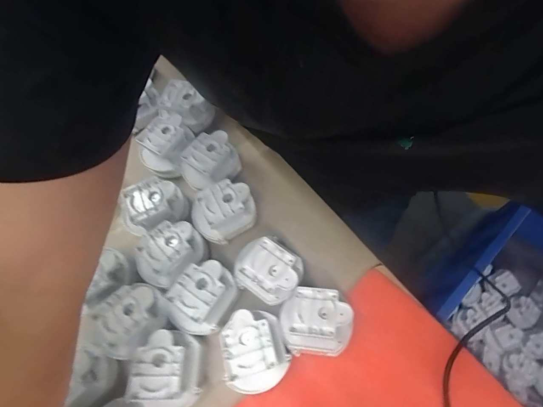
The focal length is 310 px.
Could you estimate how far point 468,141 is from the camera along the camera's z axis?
0.20 m

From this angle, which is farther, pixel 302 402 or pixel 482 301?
pixel 482 301

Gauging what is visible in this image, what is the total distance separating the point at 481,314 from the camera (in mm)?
652

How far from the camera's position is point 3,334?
16.8cm

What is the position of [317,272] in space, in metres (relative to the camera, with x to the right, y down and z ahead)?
(0.052, 0.078, 0.341)

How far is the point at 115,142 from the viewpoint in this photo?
0.19 meters

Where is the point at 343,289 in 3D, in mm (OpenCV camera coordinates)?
(79, 93, 326)

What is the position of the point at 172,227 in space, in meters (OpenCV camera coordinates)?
(-0.103, 0.026, 0.337)

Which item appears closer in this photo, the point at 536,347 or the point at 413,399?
the point at 413,399

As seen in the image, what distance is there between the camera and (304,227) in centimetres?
36.9

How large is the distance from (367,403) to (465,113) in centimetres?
26.2

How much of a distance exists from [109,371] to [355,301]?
25.0cm

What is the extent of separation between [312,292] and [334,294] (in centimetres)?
2.1

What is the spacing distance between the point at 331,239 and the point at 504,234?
0.35 m

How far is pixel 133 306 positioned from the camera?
1.006ft

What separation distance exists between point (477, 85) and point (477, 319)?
0.67m

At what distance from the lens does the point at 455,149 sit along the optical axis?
0.20 metres

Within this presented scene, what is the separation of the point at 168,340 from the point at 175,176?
0.20 m

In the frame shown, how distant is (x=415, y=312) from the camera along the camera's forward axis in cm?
30.5

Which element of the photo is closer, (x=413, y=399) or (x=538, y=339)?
(x=413, y=399)

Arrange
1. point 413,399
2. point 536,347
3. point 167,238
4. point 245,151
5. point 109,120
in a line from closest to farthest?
1. point 109,120
2. point 413,399
3. point 167,238
4. point 245,151
5. point 536,347

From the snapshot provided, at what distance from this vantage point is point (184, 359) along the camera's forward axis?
28.2cm

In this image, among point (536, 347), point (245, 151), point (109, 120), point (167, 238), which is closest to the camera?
point (109, 120)
